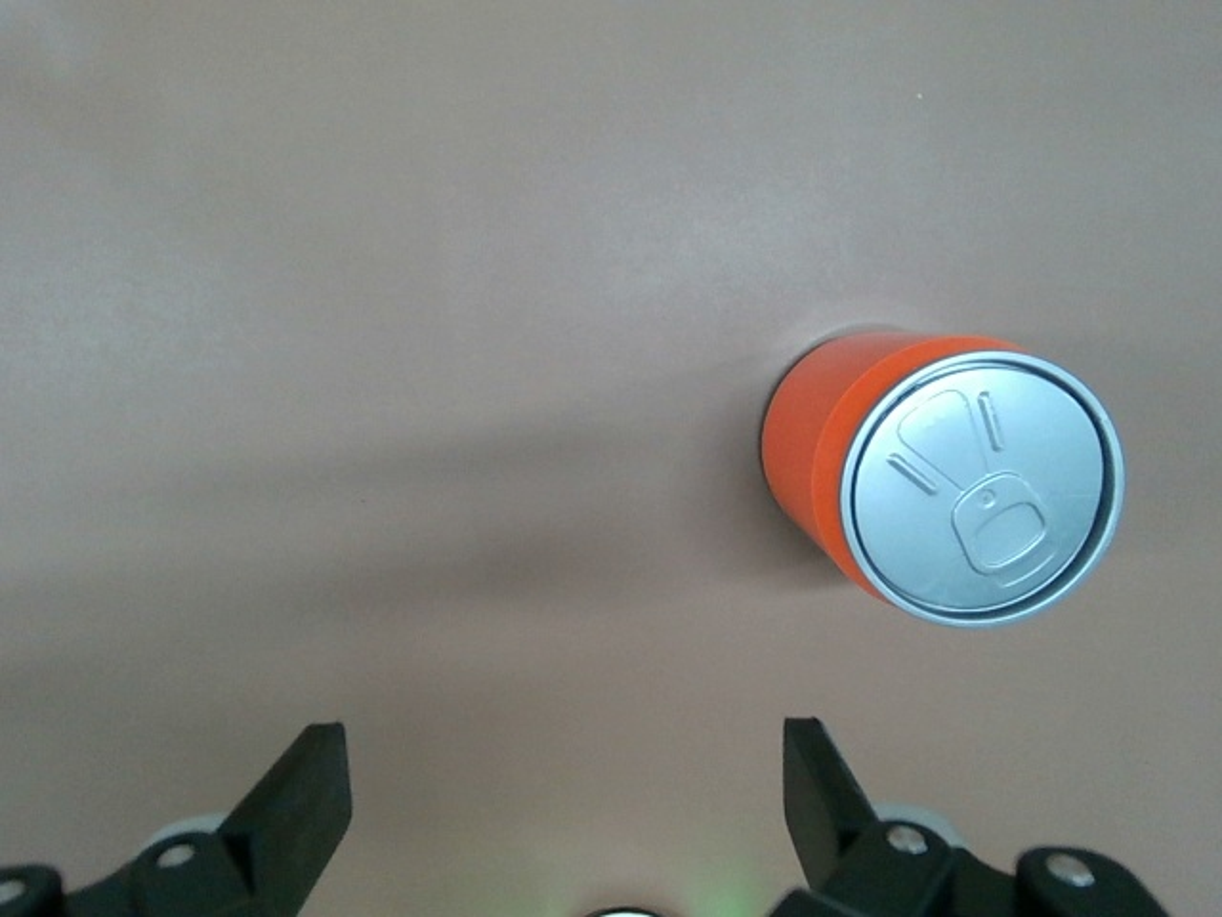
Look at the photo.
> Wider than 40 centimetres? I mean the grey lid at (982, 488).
no
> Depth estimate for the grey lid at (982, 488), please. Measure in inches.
17 inches
